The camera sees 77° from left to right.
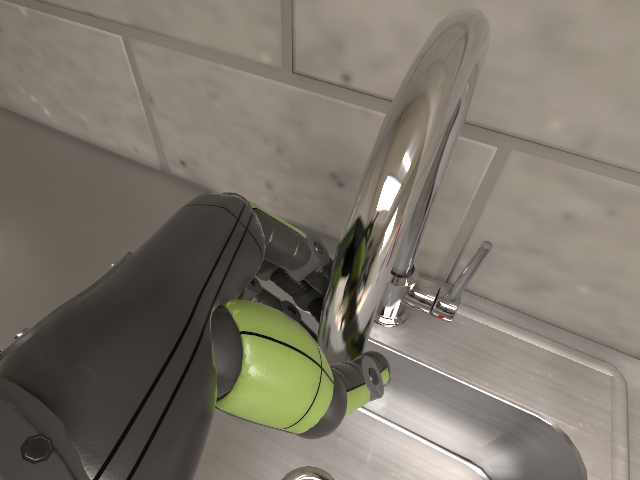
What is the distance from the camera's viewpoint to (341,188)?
49.3 centimetres

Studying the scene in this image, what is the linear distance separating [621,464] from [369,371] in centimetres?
39.1

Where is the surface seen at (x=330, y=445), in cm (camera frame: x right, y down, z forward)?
(1.4, 27.9, 54.5)

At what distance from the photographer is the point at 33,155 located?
651 millimetres

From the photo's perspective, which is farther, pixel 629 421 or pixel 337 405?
pixel 629 421

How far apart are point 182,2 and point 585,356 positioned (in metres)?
0.584

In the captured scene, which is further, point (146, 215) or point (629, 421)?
point (146, 215)

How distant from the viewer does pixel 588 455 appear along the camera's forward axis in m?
0.391

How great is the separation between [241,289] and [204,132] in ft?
1.518

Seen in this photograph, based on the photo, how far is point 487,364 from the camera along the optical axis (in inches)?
17.65

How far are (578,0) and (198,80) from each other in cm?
38.0

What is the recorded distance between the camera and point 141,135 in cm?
60.1

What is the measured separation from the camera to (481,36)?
166 millimetres

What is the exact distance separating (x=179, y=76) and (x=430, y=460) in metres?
0.589

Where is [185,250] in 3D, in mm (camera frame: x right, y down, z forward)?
(-35, 3, 104)

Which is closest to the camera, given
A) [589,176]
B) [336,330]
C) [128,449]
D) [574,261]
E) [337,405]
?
[128,449]

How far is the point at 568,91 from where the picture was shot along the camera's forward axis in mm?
312

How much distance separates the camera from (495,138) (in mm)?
366

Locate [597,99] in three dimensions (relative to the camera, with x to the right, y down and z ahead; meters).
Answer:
(0.212, -0.107, 0.307)

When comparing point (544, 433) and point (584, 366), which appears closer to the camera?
point (544, 433)

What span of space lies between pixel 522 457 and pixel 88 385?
53.1 centimetres

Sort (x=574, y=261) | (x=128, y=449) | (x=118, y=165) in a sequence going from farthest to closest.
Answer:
(x=118, y=165), (x=574, y=261), (x=128, y=449)

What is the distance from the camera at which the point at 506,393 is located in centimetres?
42.8
